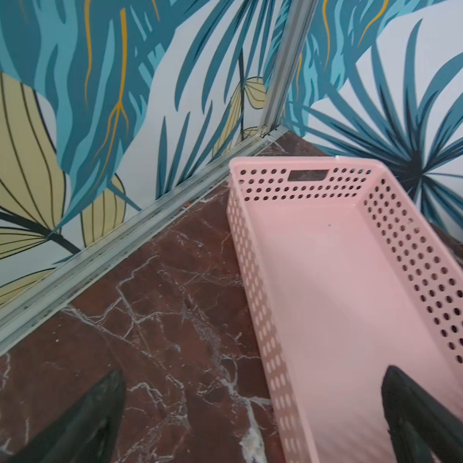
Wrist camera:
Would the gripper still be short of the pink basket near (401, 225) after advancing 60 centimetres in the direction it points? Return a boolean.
false
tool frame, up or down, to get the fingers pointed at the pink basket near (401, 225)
down
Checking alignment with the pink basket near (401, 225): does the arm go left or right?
right
